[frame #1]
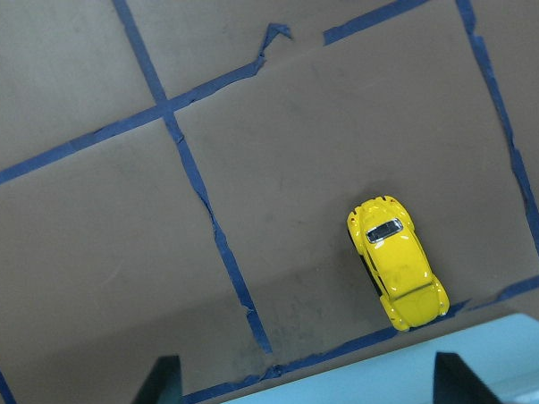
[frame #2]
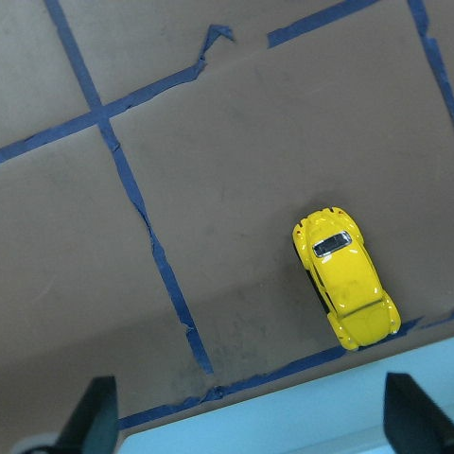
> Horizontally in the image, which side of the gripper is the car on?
right
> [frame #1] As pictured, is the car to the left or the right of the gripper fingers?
right
